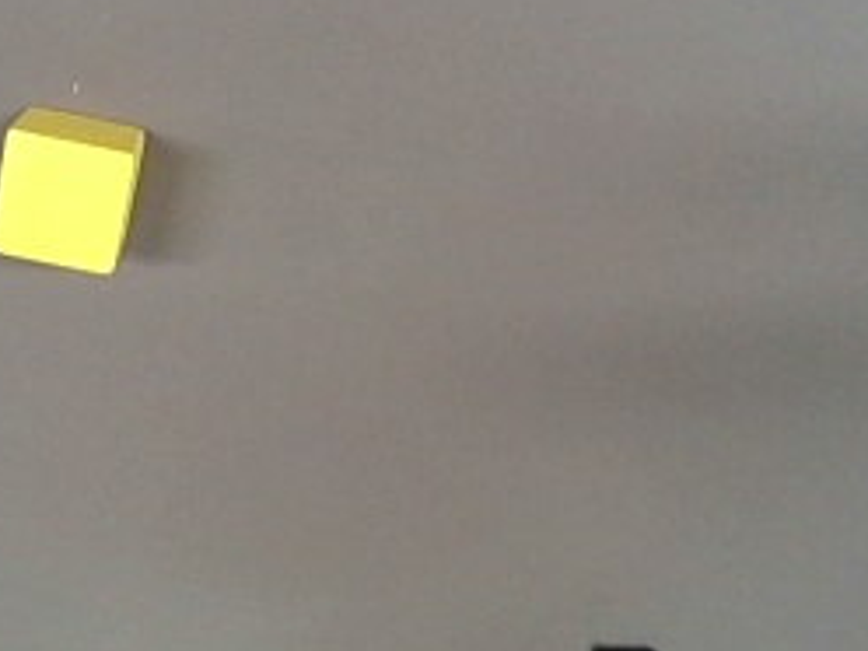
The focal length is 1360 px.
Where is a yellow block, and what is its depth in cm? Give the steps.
Pixel: (68, 173)
Opposite edges: (50, 264), (80, 117)
Apparent span = √((80 - 50)² + (264 - 117)²) = 150 px
True span ≈ 5.9 cm
Distance from the camera = focal length · true span / apparent span = 1360 · 5.9 / 150 = 53.5 cm
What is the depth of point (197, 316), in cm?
58.1
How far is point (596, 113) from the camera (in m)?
0.561
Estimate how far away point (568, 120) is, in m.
0.562
